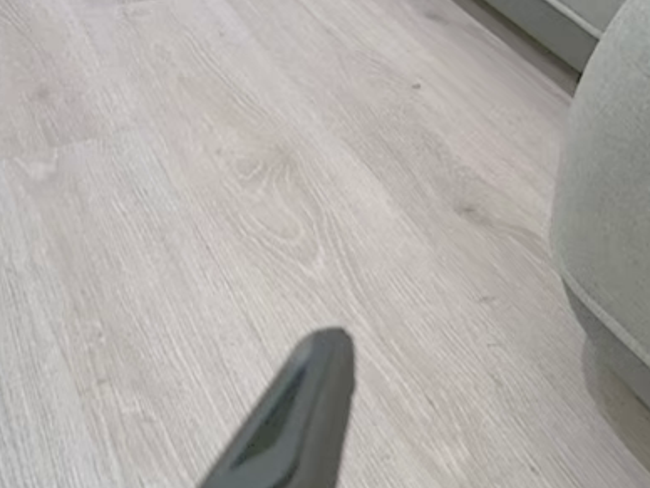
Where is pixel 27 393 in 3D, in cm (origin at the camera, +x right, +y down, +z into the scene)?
(-21.6, 11.1, 68.1)

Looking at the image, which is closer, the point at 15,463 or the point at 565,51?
the point at 15,463

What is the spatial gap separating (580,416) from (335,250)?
0.28m

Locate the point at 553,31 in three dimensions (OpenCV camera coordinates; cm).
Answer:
(26.2, -25.2, 93.3)

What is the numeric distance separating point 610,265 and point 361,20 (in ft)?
2.36

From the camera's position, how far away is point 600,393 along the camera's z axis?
24.70 inches

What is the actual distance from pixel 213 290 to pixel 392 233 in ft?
0.56

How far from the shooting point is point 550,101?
0.97 m

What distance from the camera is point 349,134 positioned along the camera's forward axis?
92.7 centimetres

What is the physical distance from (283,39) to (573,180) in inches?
25.75

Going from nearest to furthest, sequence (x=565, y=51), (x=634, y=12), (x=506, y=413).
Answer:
(x=634, y=12), (x=506, y=413), (x=565, y=51)

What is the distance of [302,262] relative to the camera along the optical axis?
774 mm

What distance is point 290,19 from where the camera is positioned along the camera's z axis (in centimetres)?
114.2

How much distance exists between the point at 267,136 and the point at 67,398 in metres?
0.37

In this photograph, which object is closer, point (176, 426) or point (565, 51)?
point (176, 426)

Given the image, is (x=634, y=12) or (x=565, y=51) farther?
(x=565, y=51)

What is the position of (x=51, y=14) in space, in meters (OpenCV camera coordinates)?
(-0.341, -0.295, 1.163)

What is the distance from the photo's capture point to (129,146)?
927 mm

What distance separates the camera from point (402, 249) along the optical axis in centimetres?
78.0

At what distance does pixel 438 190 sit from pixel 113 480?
40.7cm

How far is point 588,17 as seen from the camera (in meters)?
0.85

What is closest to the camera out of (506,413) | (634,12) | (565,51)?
(634,12)

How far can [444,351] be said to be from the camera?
678mm
